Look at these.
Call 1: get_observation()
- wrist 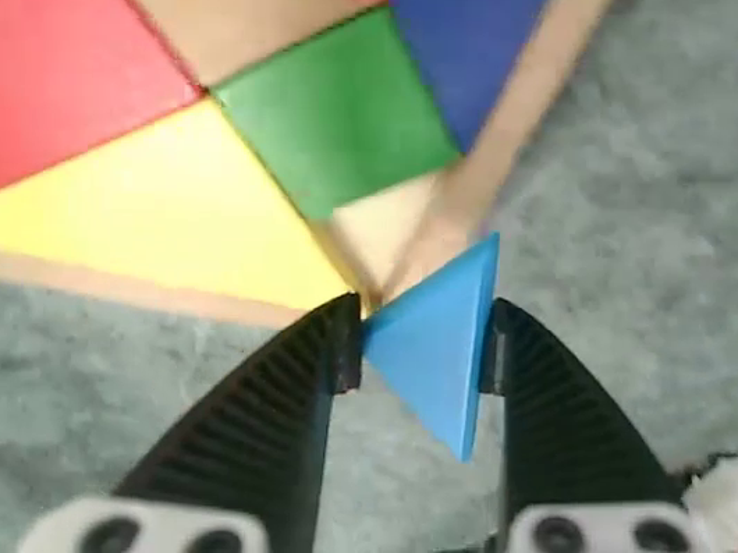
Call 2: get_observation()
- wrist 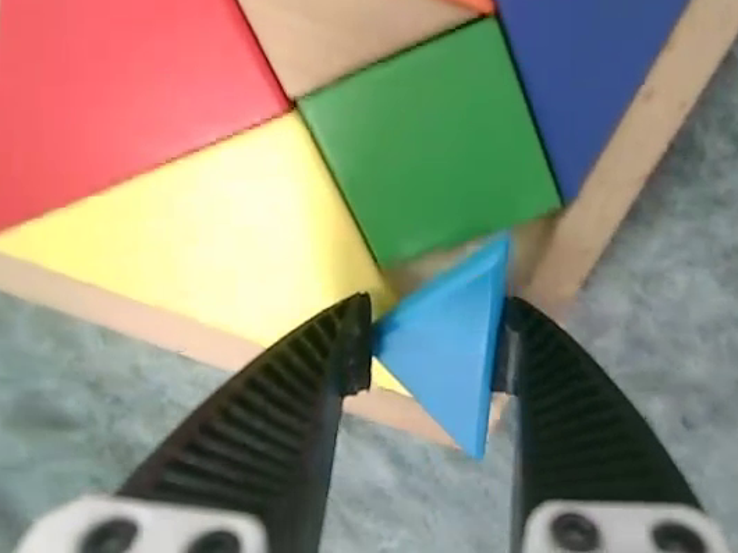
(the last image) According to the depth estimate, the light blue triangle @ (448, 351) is 11.6 cm from the camera.
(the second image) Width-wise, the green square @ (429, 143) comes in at 3.8 cm.
